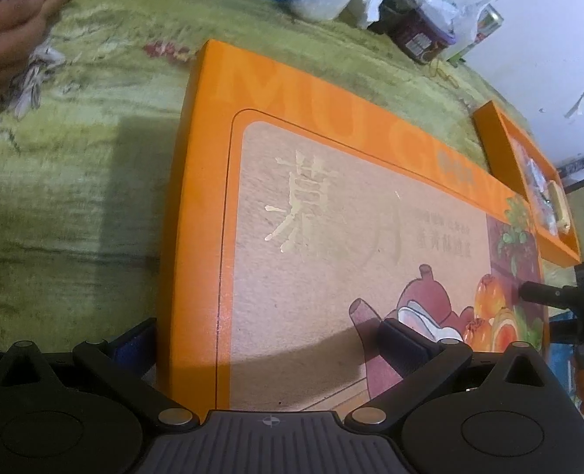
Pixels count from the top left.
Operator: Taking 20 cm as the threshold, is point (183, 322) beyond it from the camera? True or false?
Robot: False.
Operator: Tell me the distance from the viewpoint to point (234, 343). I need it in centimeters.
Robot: 11.2 cm.
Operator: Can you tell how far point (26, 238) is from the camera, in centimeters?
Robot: 14.7 cm.
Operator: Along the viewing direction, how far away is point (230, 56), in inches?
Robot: 5.4 in.
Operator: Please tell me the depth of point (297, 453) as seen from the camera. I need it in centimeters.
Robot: 5.0 cm.
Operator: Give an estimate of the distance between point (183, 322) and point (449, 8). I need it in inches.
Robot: 24.7 in.
